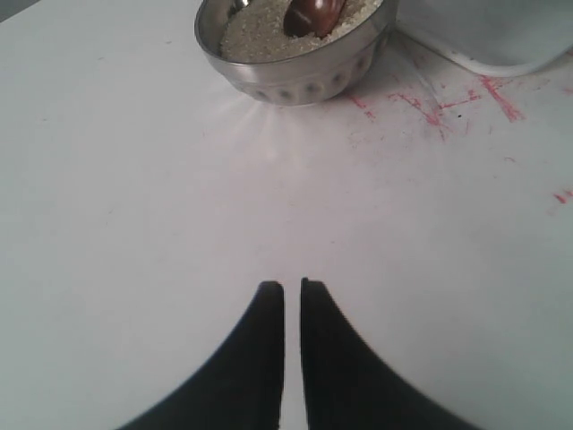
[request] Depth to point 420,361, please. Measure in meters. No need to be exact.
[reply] Approx. 0.26 meters
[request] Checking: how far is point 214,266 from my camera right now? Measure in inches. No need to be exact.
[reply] Approx. 14 inches
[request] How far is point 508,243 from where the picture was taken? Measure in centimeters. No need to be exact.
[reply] Approx. 29 centimeters
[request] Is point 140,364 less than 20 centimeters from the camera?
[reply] No
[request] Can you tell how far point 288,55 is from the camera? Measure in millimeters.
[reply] Approx. 403 millimeters
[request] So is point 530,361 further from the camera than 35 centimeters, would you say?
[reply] No
